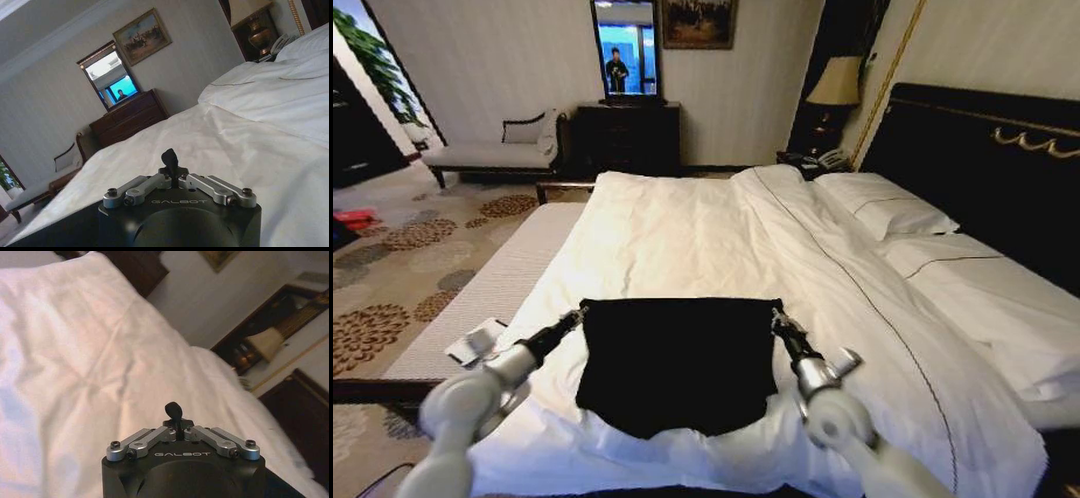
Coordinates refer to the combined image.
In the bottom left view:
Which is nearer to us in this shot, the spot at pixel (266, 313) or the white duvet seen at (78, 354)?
The white duvet seen at (78, 354)
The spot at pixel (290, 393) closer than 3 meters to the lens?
Yes
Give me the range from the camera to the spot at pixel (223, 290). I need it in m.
About 3.37 meters
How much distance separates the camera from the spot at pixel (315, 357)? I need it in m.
About 2.15 meters
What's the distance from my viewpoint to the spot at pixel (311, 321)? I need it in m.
About 2.48 meters
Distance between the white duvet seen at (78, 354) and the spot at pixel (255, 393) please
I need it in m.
About 2.40 meters
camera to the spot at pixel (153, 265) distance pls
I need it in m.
About 2.66 meters
